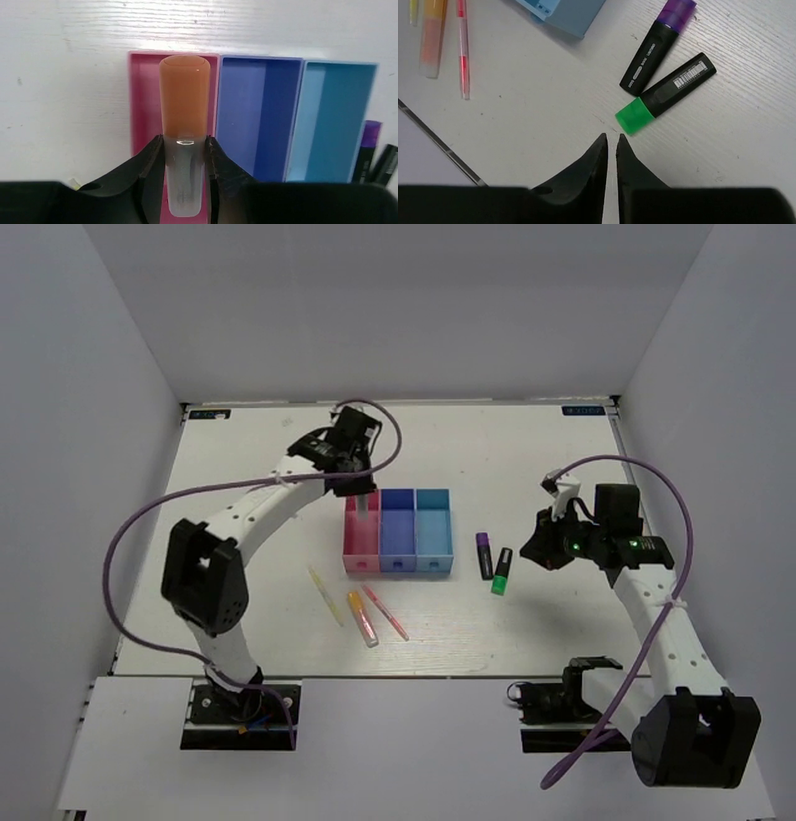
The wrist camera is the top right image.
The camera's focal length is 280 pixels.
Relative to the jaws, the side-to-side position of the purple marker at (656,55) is 0.036 m right.
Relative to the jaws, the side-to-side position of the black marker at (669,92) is 0.049 m right.
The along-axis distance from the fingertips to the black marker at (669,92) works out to 0.096 m.
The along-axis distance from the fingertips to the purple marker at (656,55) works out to 0.125 m.
